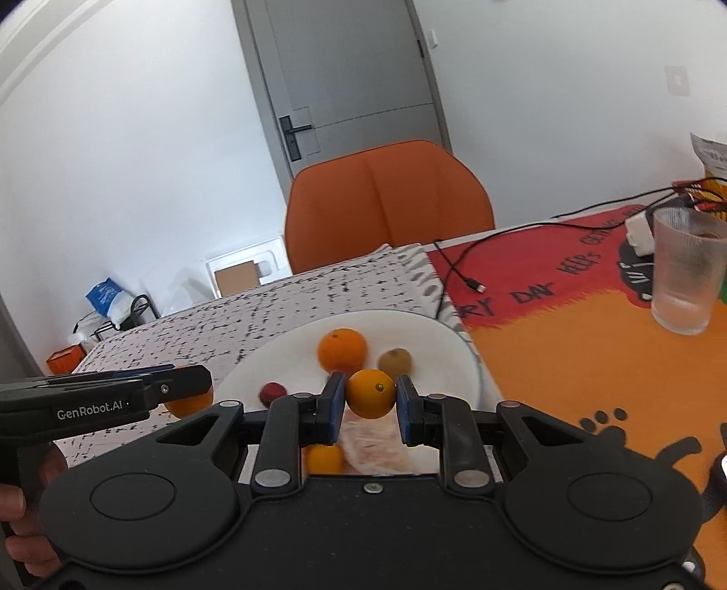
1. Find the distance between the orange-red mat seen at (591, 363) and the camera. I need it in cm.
It's 23 cm away.
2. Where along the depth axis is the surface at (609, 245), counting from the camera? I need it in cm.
I'd estimate 39 cm.
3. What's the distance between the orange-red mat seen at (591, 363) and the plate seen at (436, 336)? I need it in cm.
I'd say 13 cm.
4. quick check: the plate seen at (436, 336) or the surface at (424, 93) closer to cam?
The plate seen at (436, 336) is nearer the lens.
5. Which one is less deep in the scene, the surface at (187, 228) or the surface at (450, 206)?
The surface at (450, 206), by the look of it.
